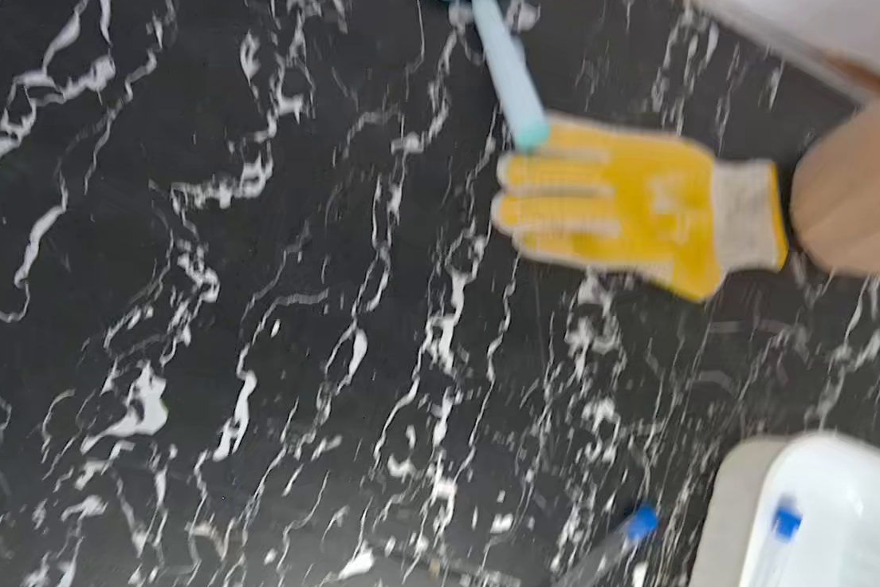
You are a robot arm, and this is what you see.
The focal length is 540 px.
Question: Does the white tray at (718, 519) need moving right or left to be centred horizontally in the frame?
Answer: left

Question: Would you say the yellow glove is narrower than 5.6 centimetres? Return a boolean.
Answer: false

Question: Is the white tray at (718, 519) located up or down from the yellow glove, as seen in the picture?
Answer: down

